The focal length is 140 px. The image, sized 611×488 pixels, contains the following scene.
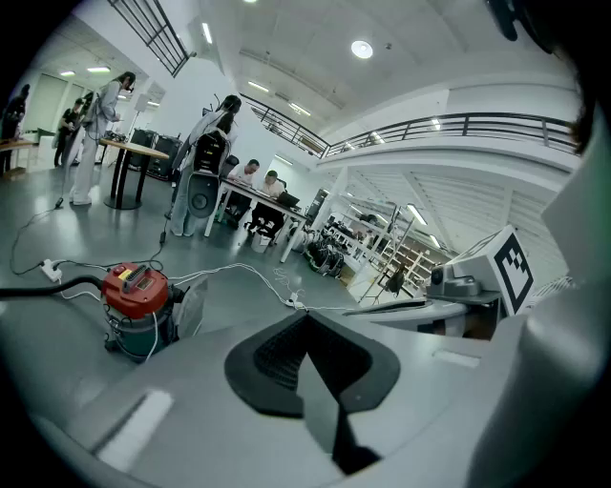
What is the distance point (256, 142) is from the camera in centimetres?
342.4

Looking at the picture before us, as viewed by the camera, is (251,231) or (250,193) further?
(251,231)

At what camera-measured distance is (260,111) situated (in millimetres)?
4100

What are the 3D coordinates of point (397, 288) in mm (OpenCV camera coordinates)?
(2141, 1079, 2931)

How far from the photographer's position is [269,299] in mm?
1272

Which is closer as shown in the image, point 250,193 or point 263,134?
point 250,193

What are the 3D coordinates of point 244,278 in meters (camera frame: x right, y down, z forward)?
(-0.603, 0.369, 1.357)

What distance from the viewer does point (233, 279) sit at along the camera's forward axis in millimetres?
1254

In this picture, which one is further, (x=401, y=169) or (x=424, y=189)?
(x=424, y=189)

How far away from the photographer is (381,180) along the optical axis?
3.907 meters

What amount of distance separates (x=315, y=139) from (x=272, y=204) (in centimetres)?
538.2

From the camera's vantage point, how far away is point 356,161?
3.261 metres

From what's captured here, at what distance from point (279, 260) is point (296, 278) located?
0.414m

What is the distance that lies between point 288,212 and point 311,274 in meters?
1.042

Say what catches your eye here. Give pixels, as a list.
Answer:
- vacuum cleaner [134,295]

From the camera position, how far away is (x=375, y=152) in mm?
2584

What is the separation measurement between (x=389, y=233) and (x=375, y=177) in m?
2.652

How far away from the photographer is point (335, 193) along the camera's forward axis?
144.70 inches
